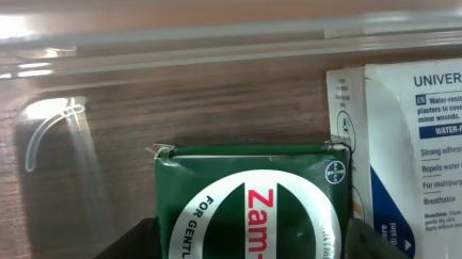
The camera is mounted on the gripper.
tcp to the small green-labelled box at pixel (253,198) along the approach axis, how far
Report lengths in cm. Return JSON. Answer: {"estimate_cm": 0.7}
